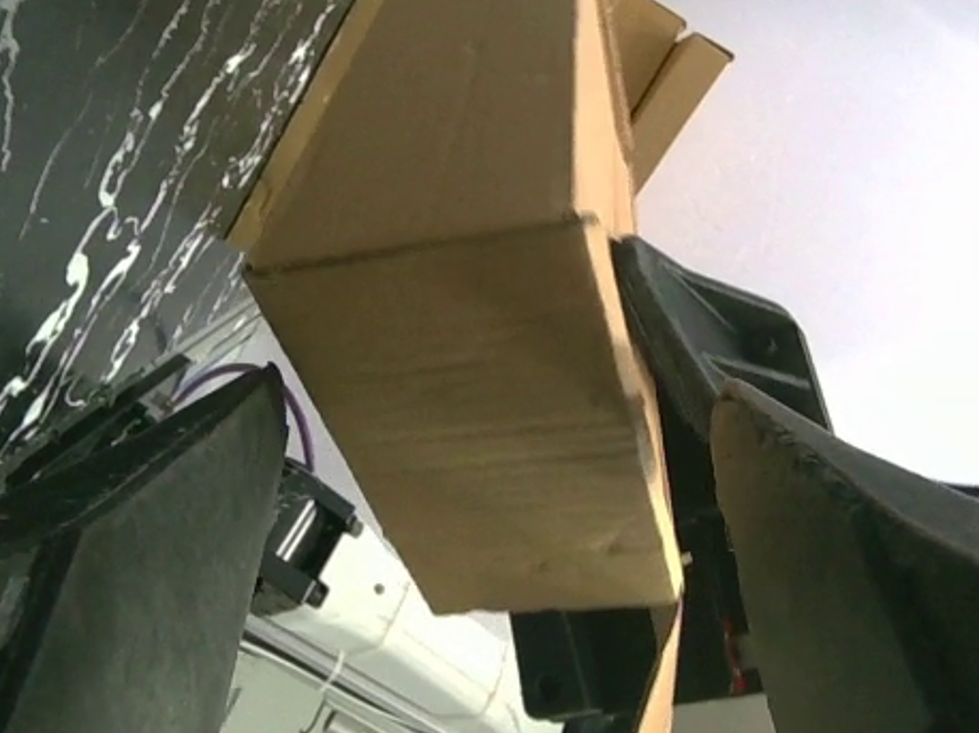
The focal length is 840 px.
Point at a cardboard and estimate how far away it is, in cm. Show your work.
Location: (430, 272)
Edge pixels: (255, 296), (608, 254)
Span in pixels = √((608 - 255)² + (296 - 254)²) = 355 px
Physical span ≈ 5.4 cm
Depth = focal length · physical span / span in pixels = 840 · 5.4 / 355 = 12.8 cm
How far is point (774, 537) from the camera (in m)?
0.112
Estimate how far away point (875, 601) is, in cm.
8.2
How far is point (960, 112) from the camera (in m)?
0.739
